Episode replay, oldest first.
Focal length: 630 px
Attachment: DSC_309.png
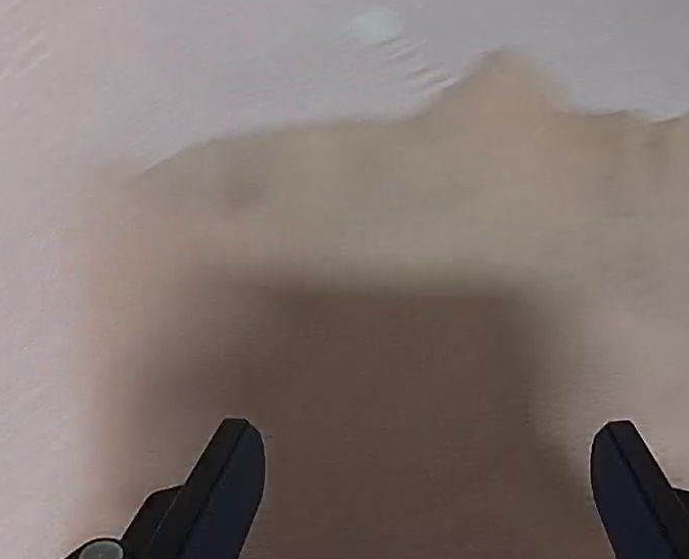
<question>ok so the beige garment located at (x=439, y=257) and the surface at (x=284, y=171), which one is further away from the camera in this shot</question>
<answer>the surface at (x=284, y=171)</answer>
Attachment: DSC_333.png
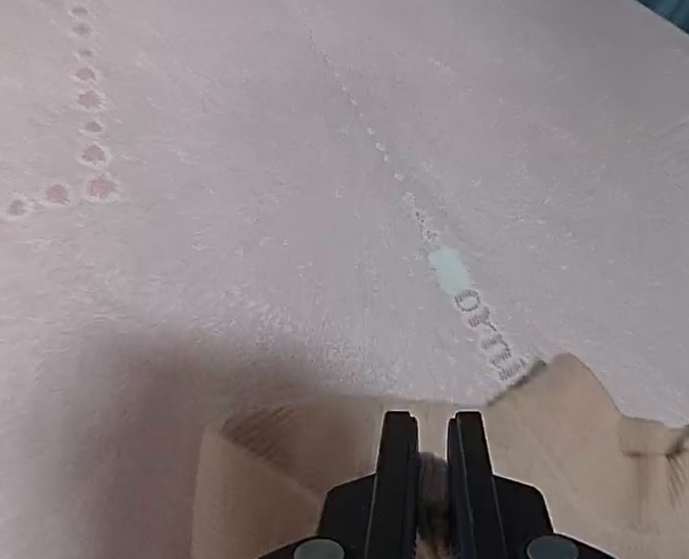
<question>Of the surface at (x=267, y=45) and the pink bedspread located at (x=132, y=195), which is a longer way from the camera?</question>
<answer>the surface at (x=267, y=45)</answer>
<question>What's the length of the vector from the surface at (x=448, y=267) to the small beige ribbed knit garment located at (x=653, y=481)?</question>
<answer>around 164 millimetres</answer>
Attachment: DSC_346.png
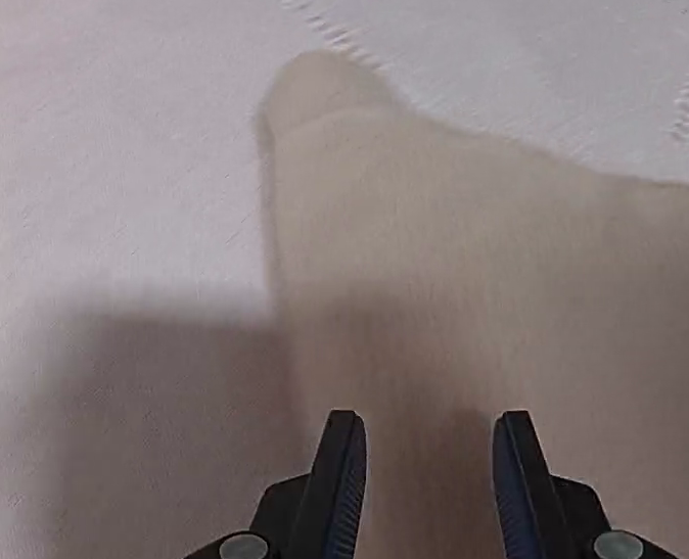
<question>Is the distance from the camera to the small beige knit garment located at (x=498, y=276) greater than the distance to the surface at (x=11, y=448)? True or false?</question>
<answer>true</answer>
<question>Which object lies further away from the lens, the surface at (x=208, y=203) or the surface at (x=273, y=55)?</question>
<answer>the surface at (x=273, y=55)</answer>
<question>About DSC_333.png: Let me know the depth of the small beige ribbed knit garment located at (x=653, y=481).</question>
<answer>around 284 millimetres</answer>
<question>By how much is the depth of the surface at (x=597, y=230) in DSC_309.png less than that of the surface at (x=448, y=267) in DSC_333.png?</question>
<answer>116 millimetres</answer>
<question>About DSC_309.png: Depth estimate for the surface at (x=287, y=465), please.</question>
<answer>around 176 millimetres</answer>
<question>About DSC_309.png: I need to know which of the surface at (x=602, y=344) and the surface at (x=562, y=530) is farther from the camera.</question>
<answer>the surface at (x=602, y=344)</answer>
